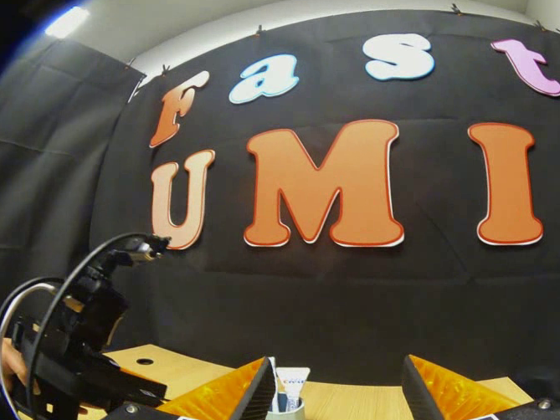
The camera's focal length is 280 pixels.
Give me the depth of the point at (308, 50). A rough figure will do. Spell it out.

twenty-seven inches

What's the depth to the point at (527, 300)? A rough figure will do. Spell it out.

twelve inches

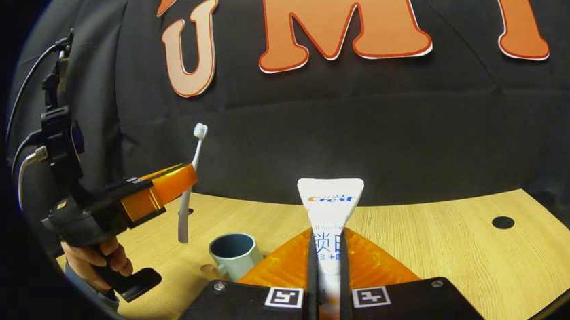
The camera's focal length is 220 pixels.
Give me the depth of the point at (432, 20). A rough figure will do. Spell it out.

nine inches

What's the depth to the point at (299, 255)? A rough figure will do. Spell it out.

four inches

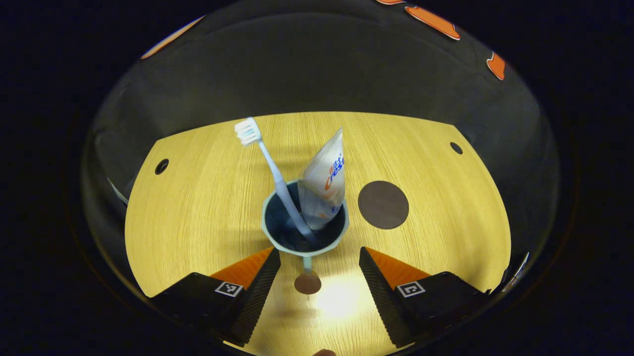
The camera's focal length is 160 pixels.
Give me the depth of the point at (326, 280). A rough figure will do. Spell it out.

seven inches

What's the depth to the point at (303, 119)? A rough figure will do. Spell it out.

fifteen inches

